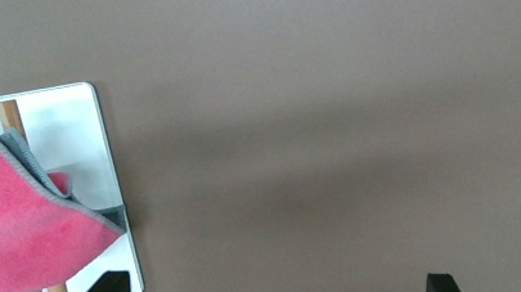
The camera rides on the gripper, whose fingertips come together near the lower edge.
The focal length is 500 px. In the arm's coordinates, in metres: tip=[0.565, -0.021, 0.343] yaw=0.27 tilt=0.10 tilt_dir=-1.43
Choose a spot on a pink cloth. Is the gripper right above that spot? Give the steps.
Pink cloth: at (13, 239)
Where the gripper would land: (306, 93)
Error right in the image ≈ -0.236 m
Error up in the image ≈ -0.093 m
Image right, in the arm's axes = (cos(yaw), sin(yaw)) = (cos(0.27), sin(0.27)) = (0.964, 0.267)
Image up, in the arm's axes = (-sin(yaw), cos(yaw)) = (-0.267, 0.964)
Move = error right × image right + error up × image up = -0.236 × (0.964, 0.267) + (-0.093) × (-0.267, 0.964) = (-0.203, -0.153) m
New position = tip + move = (0.565, -0.021) + (-0.203, -0.153) = (0.362, -0.174) m
Distance to move = √((-0.203)² + (-0.153)²) = 0.254 m
Lined up (within 0.02 m)? 0.254 ≥ 0.02, so no
